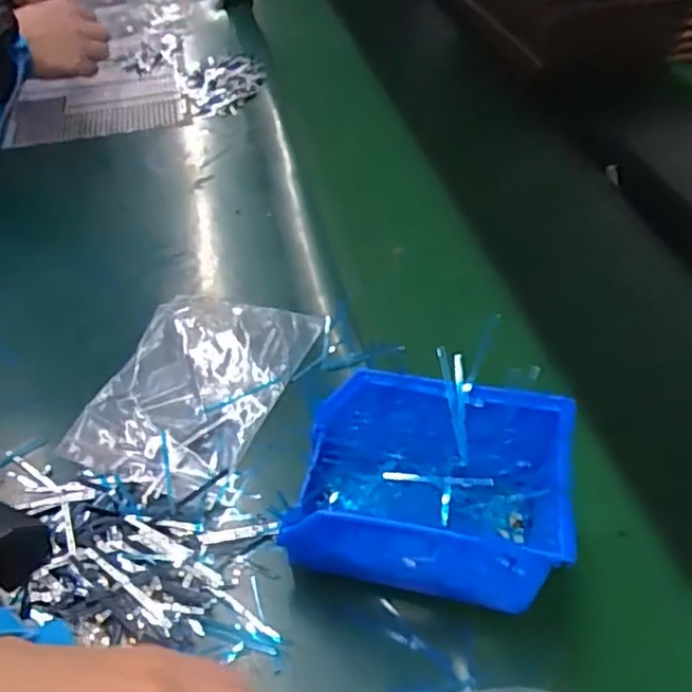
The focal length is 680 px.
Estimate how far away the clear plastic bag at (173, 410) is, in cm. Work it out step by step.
Opposite edges: (58, 455), (323, 320)
Physical size: about 21.5 cm
Apparent size = sqrt((323 - 58)^2 + (455 - 320)^2) = 297 px
Distance from the camera = focal length * physical size / apparent size = 680 * 21.5 / 297 = 49.2 cm
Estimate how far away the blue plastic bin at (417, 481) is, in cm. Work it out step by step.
Opposite edges: (281, 526), (575, 524)
Physical size: about 16.3 cm
Apparent size = sqrt((575 - 281)^2 + (526 - 524)^2) = 294 px
Distance from the camera = focal length * physical size / apparent size = 680 * 16.3 / 294 = 37.7 cm
